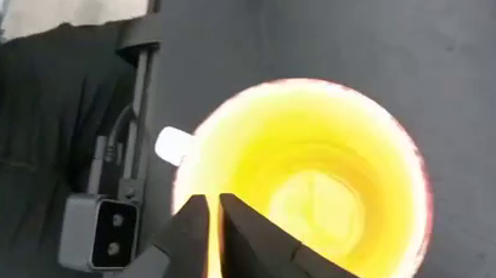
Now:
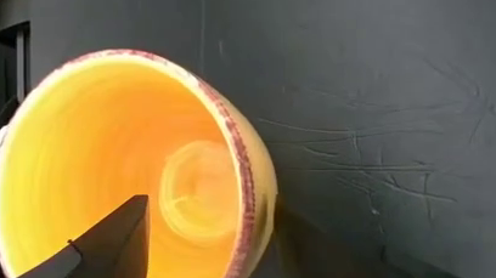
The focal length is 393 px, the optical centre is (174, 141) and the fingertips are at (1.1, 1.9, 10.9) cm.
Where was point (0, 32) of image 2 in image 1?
[125, 48]
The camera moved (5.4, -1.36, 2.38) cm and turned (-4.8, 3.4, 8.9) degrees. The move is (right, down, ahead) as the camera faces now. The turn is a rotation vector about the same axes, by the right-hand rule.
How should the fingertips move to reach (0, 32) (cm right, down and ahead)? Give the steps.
In image 1: (125, 48)
Lens distortion: small
Corrected for the turn = (125, 48) rotated by (4.8, -3.4, -8.9) degrees = (83, 22)
Parallax in x = 83 - 0 = 83 px
Pixels from centre = 83 - 174 = -91 px
Depth = (focal length * move right - pixels from centre * move ahead) / parallax = (393 * 5.4 - (-91) * 2.38) / 83 = (2122.2 - (-216.58)) / 83 = 2338.78 / 83 = 28.2 cm
Right of the camera = (x - centre x) * depth / focal length = (0 - 174) * 28.2 / 393 = -12.5 cm
Down from the camera = (y - centre y) * depth / focal length = (32 - 141) * 28.2 / 393 = -7.8 cm
From the fingertips = (right, down, depth) - fingertips = (-12.5, -7.8, 28.2) - (1.1, 1.9, 10.9) = (-13.6, -9.7, 17.3) cm
If I closed now, would that point be between the fingertips? no
